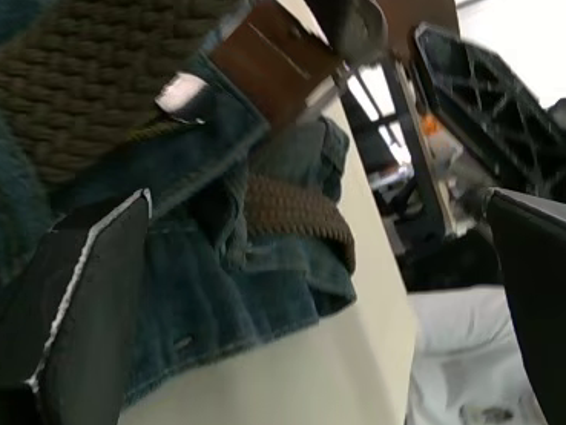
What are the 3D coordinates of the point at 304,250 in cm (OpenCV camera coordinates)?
(0.8, 1.5, 24.0)

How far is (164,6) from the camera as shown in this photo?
0.349ft

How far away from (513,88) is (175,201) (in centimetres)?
13.2

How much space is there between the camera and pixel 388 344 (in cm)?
49.9

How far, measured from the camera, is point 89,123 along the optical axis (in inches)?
4.31

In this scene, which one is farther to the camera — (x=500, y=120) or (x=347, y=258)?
(x=347, y=258)

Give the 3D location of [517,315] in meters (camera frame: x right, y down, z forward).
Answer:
(0.034, 0.015, 0.090)

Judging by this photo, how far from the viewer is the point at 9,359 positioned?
0.189 feet

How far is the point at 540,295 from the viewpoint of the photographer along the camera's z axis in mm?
82

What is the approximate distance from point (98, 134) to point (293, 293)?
0.127 metres

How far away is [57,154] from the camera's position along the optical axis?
0.109m

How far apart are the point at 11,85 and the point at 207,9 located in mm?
38

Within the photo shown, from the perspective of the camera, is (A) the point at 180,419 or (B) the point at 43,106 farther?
(A) the point at 180,419

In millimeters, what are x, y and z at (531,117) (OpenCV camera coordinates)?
(87, -33, 209)

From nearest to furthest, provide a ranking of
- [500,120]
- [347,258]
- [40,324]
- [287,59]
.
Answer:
[40,324]
[287,59]
[500,120]
[347,258]

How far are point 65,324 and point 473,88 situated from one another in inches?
6.82

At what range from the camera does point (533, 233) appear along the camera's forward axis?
8.5 centimetres

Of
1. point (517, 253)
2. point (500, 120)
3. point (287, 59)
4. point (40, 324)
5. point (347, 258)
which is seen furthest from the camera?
point (347, 258)

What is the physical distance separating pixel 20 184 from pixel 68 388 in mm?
51

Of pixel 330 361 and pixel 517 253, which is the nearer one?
pixel 517 253

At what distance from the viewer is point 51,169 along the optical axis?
4.29 inches

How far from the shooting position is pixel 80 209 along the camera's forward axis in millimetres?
83
